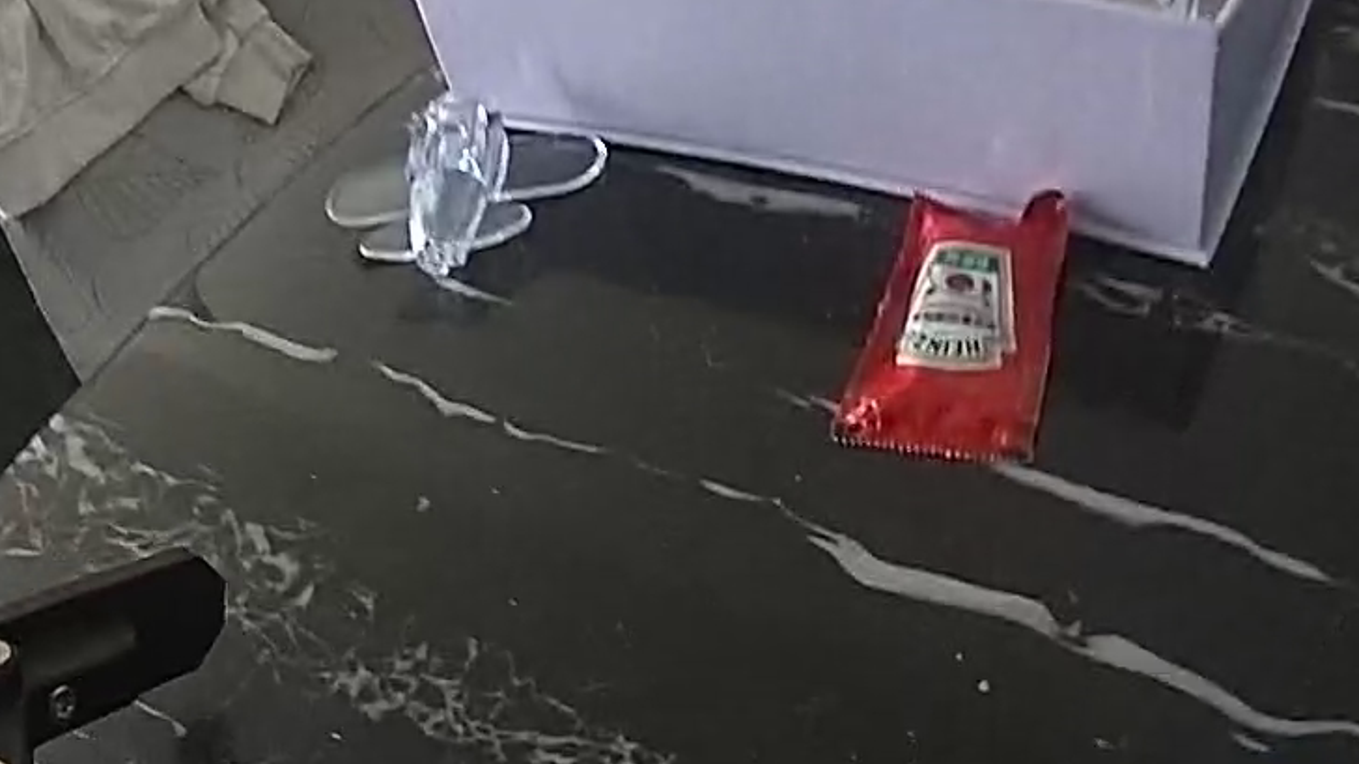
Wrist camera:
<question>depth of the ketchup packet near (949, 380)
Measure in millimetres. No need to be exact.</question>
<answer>approx. 218 millimetres</answer>
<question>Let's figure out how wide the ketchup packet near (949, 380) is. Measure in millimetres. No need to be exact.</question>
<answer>approx. 35 millimetres</answer>
